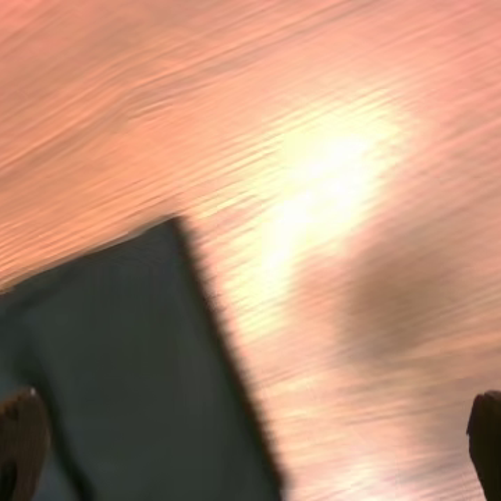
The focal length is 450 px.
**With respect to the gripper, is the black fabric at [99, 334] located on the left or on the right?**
left

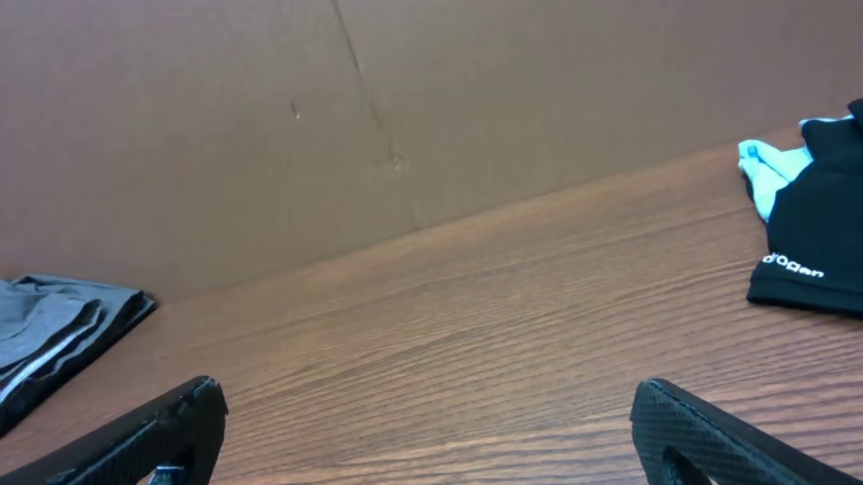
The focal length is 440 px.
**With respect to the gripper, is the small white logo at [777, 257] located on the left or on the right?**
right

